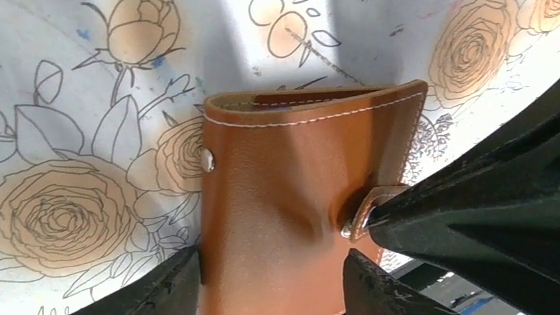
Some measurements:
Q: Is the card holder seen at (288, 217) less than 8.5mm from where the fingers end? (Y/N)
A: N.
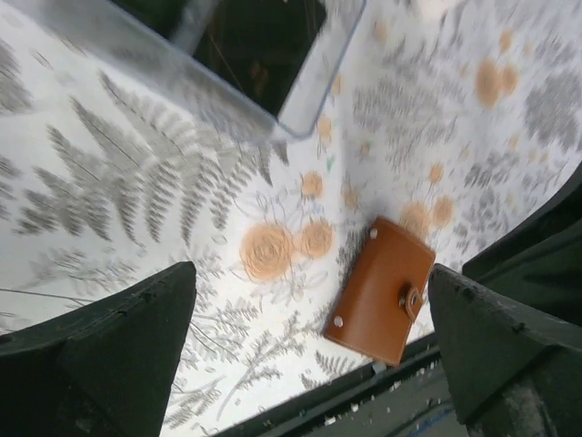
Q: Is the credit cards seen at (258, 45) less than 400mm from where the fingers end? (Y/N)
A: Y.
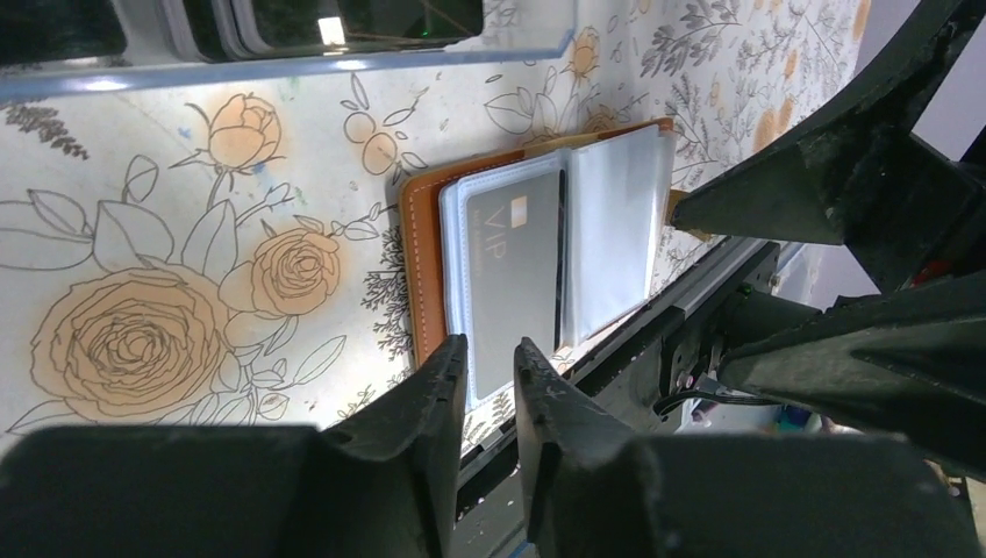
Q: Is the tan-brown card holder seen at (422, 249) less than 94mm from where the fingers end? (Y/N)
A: Y.
